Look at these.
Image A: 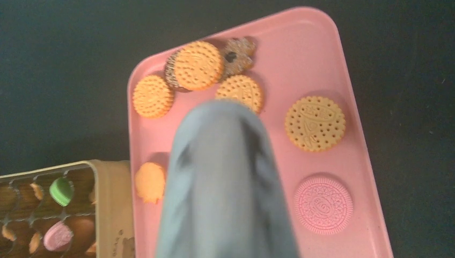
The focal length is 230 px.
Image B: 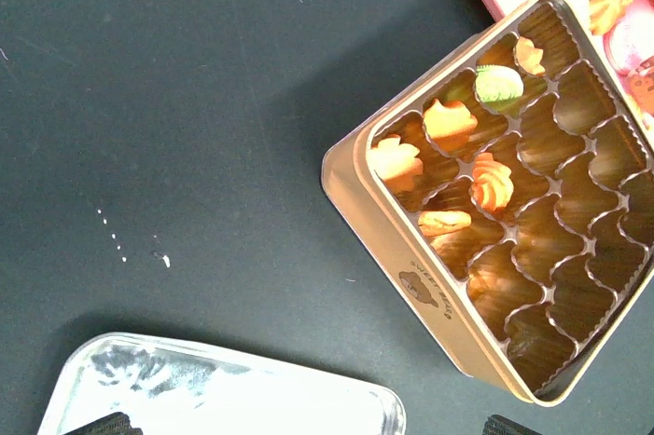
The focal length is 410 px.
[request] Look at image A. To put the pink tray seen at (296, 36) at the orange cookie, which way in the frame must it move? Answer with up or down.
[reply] down
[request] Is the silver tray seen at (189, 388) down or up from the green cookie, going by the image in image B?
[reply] down
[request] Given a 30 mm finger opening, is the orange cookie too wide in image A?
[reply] yes
